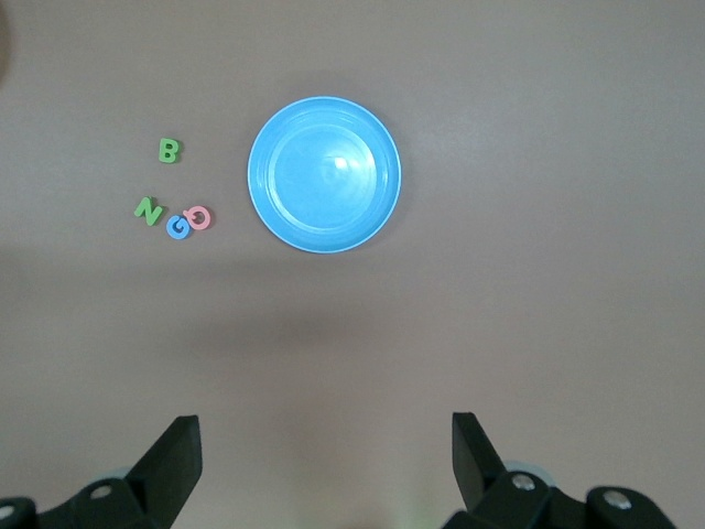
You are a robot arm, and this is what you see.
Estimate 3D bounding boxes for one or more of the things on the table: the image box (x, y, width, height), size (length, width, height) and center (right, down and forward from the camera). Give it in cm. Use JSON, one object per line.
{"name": "blue plate", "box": [248, 97, 153, 156], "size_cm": [19.3, 19.3, 1.8], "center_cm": [-3.7, -11.5, 56.2]}

